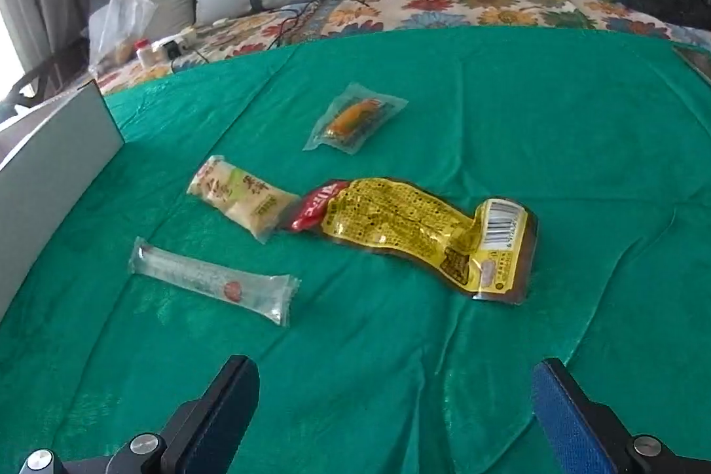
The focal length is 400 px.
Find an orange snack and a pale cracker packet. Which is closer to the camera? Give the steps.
Orange snack: at (357, 118), depth ≈ 32.8 cm
Pale cracker packet: at (243, 196), depth ≈ 27.5 cm
Comparison: 27.5 < 32.8
Closer: pale cracker packet
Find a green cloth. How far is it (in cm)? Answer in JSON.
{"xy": [626, 160], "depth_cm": 27.2}
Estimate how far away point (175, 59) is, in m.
0.936
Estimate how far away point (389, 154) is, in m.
0.312
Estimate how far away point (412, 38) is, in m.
0.502
